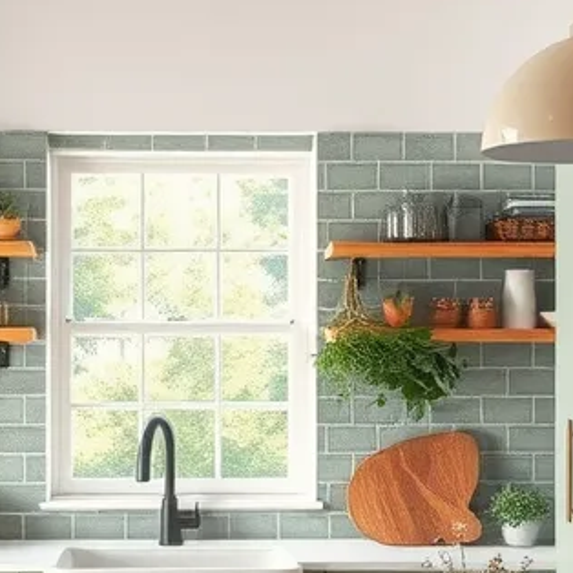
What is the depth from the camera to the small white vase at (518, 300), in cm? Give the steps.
Edges: (518, 268), (520, 331)
True size across the line of sight ≈ 20.9 cm
Size in the image = √((520 − 518)² + (331 − 268)²) = 63 px
Focal length ≈ 1780 px
Depth = focal length × true size / size in the image = 1780 × 20.9 / 63 = 590.5 cm
